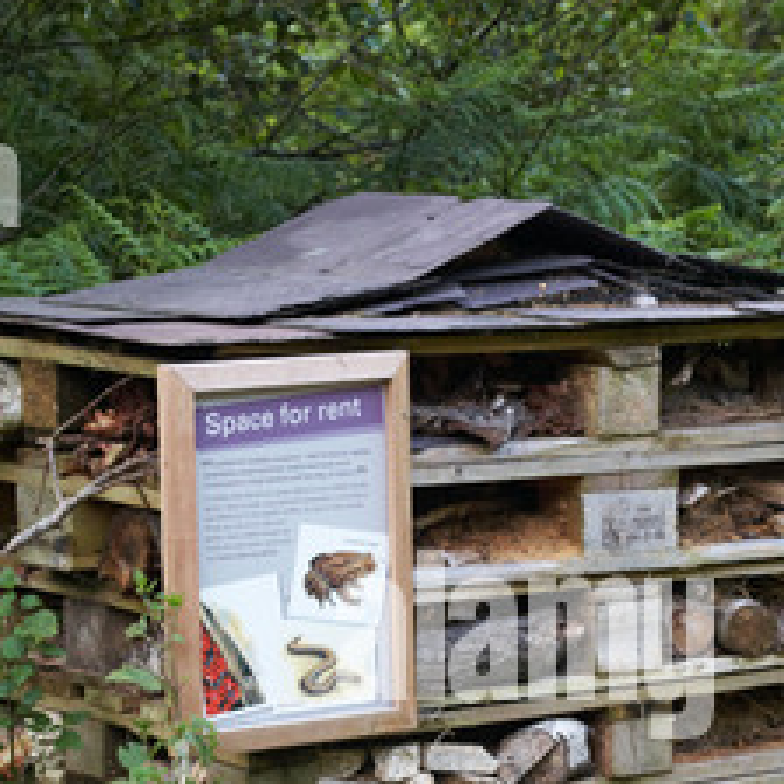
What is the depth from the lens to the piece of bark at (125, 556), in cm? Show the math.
Opposite edges: (129, 508), (129, 594)
True span across the view ~ 18.7 cm
Span in pixels = 594 - 508 = 86 px
Focal length ~ 2040 px
Depth = focal length * true span / span in pixels = 2040 * 18.7 / 86 = 443.6 cm
